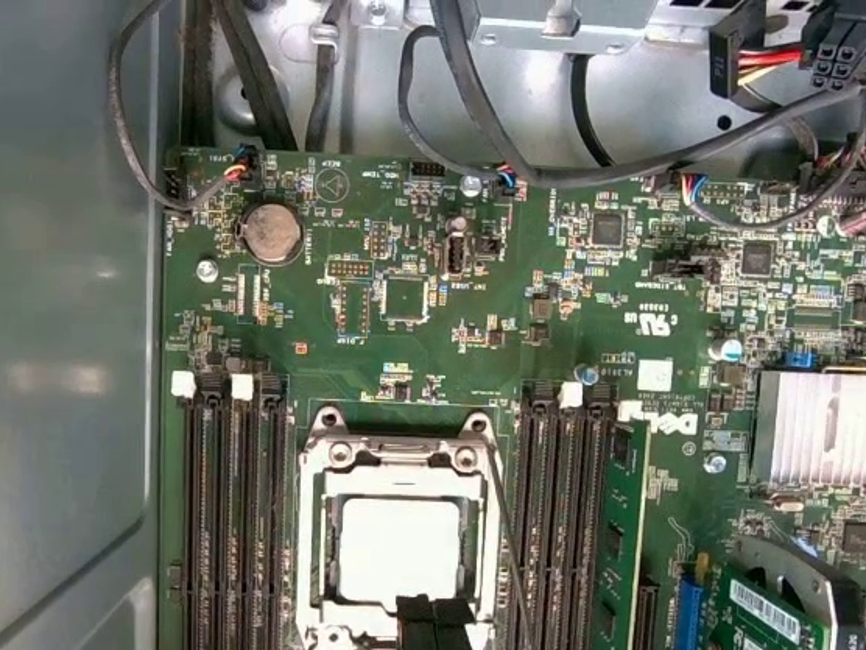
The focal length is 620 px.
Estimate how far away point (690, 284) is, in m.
0.231
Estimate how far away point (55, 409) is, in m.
0.158
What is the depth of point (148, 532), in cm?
22.5
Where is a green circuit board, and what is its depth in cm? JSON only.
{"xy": [365, 335], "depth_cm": 22.8}
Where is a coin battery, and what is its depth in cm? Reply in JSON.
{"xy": [271, 231], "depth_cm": 21.9}
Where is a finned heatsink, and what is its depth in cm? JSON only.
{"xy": [820, 427], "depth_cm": 22.4}
